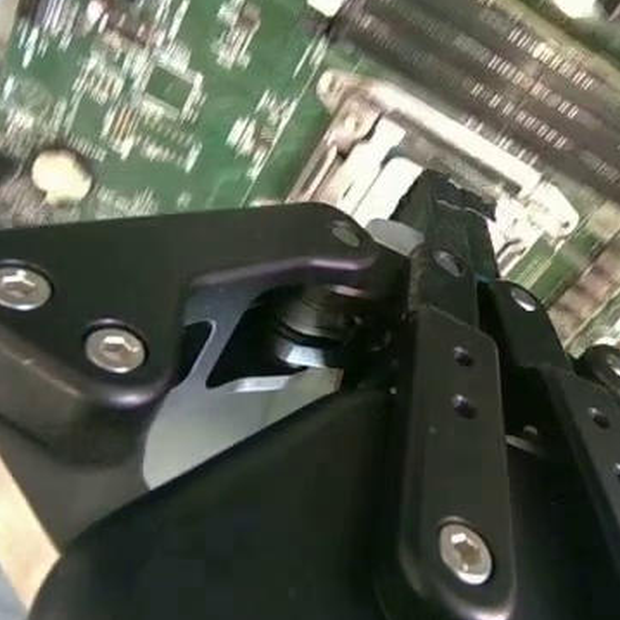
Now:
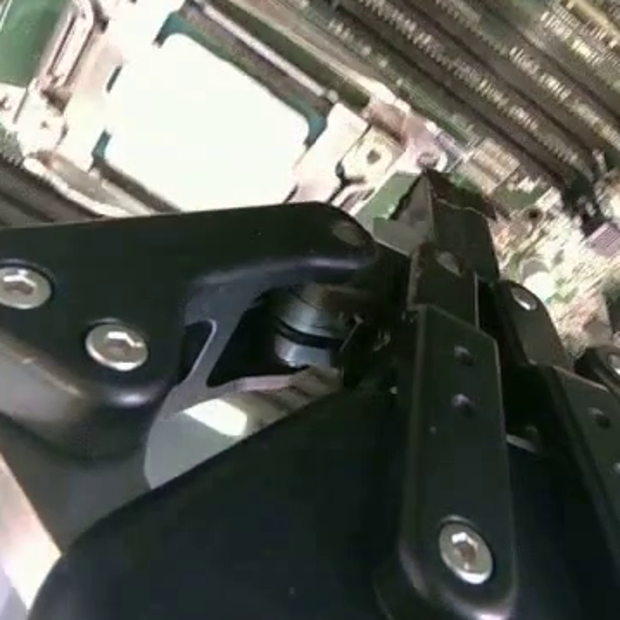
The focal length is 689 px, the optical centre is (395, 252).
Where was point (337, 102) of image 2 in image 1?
[503, 190]
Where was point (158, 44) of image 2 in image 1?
[382, 165]
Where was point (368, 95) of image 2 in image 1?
[521, 183]
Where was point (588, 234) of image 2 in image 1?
out of view
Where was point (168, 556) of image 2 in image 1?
on the gripper
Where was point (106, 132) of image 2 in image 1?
hidden
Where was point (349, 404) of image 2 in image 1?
on the gripper
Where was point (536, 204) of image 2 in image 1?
out of view
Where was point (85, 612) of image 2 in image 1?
on the gripper
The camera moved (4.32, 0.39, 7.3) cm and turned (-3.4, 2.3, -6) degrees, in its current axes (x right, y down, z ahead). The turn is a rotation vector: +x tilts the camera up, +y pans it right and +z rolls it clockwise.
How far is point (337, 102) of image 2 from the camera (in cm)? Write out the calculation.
Match in image 1: (503, 190)
Lens distortion: small
With the camera's turn undone = (503, 190) rotated by (3.4, -2.3, 6) degrees = (484, 159)
Parallax in x = 484 - 337 = 147 px
Pixels from centre = 484 - 395 = 89 px
Depth = (focal length × move right - pixels from centre × move ahead) / parallax = (689 × 4.32 - 89 × 7.3) / 147 = (2976.48 - 649.7) / 147 = 2326.78 / 147 = 15.8 cm
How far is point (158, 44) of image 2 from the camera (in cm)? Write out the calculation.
Match in image 1: (382, 165)
Lens distortion: small
With the camera's turn undone = (382, 165) rotated by (3.4, -2.3, 6) degrees = (366, 121)
Parallax in x = 366 - 158 = 208 px
Pixels from centre = 366 - 395 = -29 px
Depth = (focal length × move right - pixels from centre × move ahead) / parallax = (689 × 4.32 - (-29) × 7.3) / 208 = (2976.48 - (-211.7)) / 208 = 3188.18 / 208 = 15.3 cm
